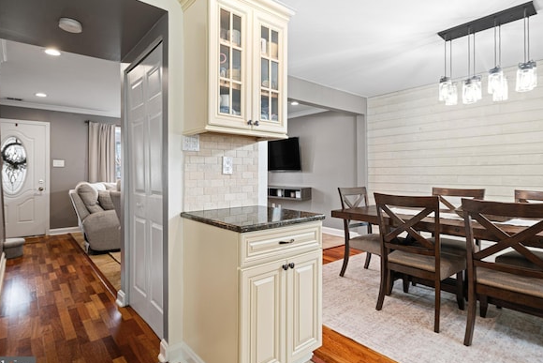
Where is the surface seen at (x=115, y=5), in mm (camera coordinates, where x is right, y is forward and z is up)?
(-945, 1763, 1068)

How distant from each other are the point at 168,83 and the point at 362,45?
218 cm

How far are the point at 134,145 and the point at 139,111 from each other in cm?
29

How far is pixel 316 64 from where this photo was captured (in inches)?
143

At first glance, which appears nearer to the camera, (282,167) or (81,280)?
(81,280)

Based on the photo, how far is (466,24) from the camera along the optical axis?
264 cm

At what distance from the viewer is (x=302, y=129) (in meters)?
6.28

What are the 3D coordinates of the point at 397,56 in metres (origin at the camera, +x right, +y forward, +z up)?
(1.45, 3.37, 1.44)

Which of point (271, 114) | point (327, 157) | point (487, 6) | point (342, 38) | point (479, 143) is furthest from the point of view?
point (327, 157)

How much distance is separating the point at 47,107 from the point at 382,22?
6.07 m

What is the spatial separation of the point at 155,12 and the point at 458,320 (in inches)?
126

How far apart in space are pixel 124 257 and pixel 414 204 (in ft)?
8.22

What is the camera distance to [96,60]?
11.5ft

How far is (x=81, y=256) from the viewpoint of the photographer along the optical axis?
13.9 feet

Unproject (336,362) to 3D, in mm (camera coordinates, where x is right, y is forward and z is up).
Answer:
(415, 1888, -1151)

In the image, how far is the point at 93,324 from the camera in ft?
7.71

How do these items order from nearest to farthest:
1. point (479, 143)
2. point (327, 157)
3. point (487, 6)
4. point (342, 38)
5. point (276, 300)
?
point (276, 300)
point (487, 6)
point (342, 38)
point (479, 143)
point (327, 157)

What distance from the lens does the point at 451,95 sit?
8.97 ft

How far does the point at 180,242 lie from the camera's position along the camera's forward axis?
1.92 m

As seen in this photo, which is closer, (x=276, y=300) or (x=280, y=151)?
(x=276, y=300)

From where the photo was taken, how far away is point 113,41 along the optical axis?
89.2 inches

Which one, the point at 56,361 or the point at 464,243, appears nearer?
the point at 56,361

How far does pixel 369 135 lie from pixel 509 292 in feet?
12.0
